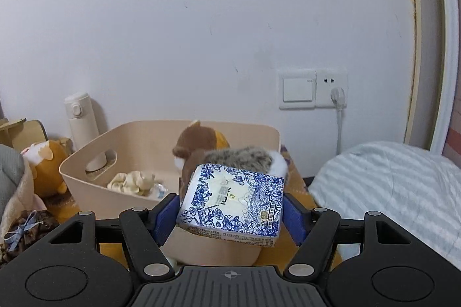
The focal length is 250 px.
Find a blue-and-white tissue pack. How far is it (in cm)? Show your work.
Location: (232, 205)
Edge pixels: (185, 195), (281, 214)
Apparent size = sqrt((281 - 185)**2 + (214 - 195)**2) = 98 px
Real size ~ 5.4 cm
Depth = focal length * real size / apparent size = 250 * 5.4 / 98 = 13.8 cm
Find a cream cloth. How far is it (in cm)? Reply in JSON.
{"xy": [130, 181], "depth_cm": 39.7}
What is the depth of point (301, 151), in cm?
60.1
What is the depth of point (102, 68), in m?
0.489
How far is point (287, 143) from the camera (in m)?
0.590
